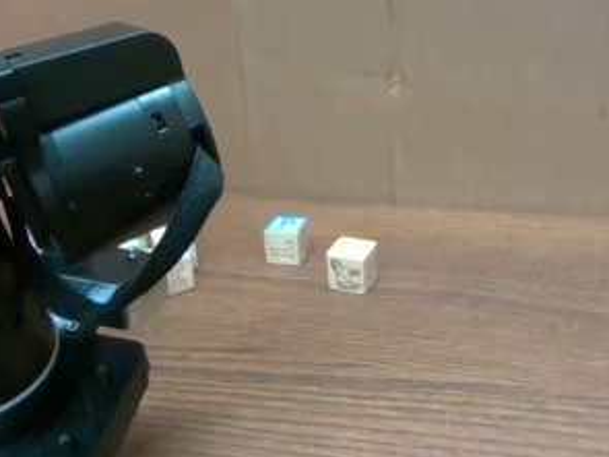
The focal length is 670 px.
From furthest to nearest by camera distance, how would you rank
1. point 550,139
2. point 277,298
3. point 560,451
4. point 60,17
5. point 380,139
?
point 60,17, point 380,139, point 550,139, point 277,298, point 560,451

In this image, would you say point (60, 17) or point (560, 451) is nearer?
point (560, 451)

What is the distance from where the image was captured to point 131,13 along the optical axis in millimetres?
672

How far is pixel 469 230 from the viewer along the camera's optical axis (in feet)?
1.909

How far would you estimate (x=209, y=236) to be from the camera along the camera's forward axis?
2.013 feet

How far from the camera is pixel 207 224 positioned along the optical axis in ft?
2.093

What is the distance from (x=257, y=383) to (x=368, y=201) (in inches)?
11.35

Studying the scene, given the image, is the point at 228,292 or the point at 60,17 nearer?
the point at 228,292

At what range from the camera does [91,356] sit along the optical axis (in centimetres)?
27.5

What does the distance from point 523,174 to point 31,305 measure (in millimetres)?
468

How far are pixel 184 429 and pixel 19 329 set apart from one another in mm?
176

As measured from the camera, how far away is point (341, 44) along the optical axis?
1.988 feet

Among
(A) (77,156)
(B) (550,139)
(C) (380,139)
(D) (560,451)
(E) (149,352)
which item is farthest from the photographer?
(C) (380,139)

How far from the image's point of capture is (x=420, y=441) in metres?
0.356

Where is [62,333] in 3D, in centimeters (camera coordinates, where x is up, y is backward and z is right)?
(-4.2, -26.9, -9.7)

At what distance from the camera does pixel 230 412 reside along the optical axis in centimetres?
39.1

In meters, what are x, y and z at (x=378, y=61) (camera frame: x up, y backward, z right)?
(0.149, -0.600, 0.066)

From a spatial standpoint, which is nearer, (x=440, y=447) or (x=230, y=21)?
(x=440, y=447)

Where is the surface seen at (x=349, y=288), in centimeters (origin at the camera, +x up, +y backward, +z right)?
(-4.5, -50.3, 3.4)

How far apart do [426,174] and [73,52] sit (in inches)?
18.28

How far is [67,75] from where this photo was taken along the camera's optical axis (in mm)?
200

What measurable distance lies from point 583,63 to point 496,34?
7.3cm

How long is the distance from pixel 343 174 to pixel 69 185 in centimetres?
47.1
